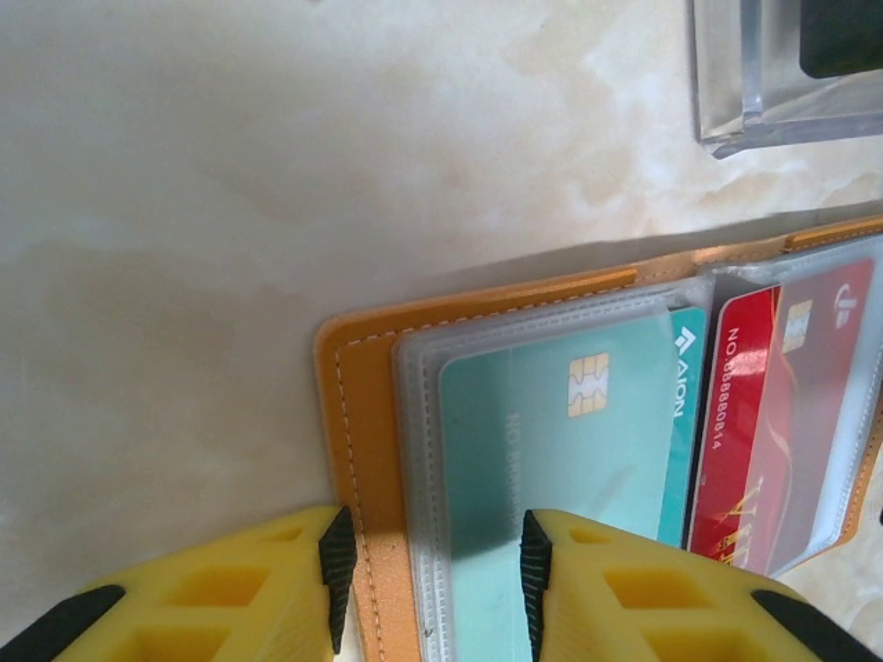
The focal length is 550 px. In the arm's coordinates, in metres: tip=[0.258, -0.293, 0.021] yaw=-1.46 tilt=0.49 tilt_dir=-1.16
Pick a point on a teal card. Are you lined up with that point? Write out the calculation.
Teal card: pixel (559, 421)
Where the gripper would land: (437, 533)
Offset right in the picture ≈ 0.022 m
Offset up in the picture ≈ 0.019 m
Picture right, in the arm's axes = (cos(yaw), sin(yaw)) = (cos(-1.46), sin(-1.46)) = (0.111, -0.994)
Picture up, in the arm's axes = (-sin(yaw), cos(yaw)) = (0.994, 0.111)
Move = offset right × picture right + offset up × picture up = 0.022 × (0.111, -0.994) + 0.019 × (0.994, 0.111) = (0.021, -0.020) m
Goal = tip + move = (0.258, -0.293) + (0.021, -0.020) = (0.279, -0.313) m
Distance to move = √(0.021² + (-0.020)²) = 0.029 m
Lined up (within 0.02 m)? 0.029 ≥ 0.02, so no
